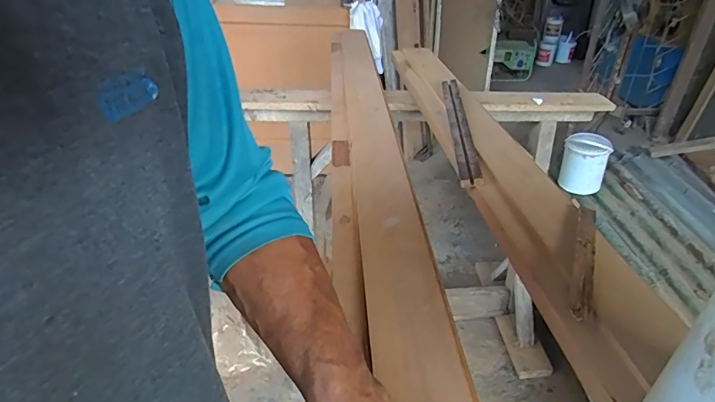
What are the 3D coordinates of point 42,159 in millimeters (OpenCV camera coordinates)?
(-111, -14, 164)

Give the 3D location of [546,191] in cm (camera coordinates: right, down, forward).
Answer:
(31.8, -1.6, 69.7)

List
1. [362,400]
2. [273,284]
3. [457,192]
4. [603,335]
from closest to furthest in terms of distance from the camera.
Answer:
[362,400] → [273,284] → [603,335] → [457,192]

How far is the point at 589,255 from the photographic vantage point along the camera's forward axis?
528 millimetres

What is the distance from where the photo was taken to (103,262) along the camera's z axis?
194mm

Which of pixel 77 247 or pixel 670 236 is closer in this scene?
pixel 77 247

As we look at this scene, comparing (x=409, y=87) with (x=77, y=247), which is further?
(x=409, y=87)

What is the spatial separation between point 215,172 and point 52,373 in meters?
0.172

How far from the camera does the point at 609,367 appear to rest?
16.20 inches

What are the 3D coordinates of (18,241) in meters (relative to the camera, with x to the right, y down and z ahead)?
(-0.115, 0.014, 0.158)

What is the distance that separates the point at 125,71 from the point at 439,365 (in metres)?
0.340

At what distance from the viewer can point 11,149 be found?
0.504ft

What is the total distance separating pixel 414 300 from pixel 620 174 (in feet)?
6.583

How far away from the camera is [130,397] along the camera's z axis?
0.736ft

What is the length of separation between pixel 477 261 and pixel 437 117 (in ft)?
3.474

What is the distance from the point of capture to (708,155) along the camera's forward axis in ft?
6.870

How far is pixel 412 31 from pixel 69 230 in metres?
2.835

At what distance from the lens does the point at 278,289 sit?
13.22 inches

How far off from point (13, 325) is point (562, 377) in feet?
5.073

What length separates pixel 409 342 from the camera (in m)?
0.419

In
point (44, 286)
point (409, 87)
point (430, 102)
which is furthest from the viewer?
point (409, 87)

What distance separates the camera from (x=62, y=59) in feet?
0.578

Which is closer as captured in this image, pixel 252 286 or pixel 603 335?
pixel 252 286
